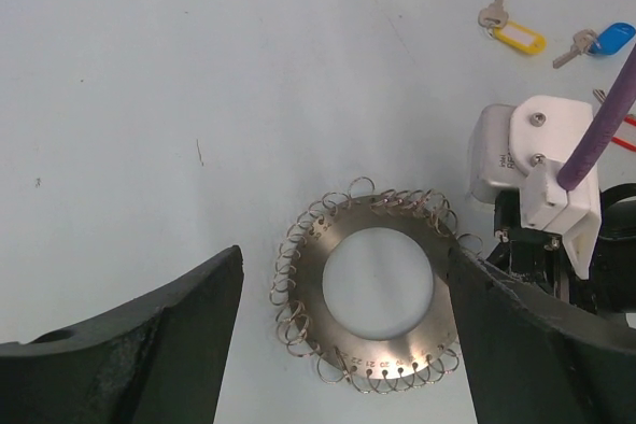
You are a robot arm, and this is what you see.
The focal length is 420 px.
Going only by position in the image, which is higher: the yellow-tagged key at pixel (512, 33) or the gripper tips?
the yellow-tagged key at pixel (512, 33)

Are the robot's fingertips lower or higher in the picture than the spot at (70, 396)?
higher

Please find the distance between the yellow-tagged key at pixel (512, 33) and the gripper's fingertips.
0.323 metres

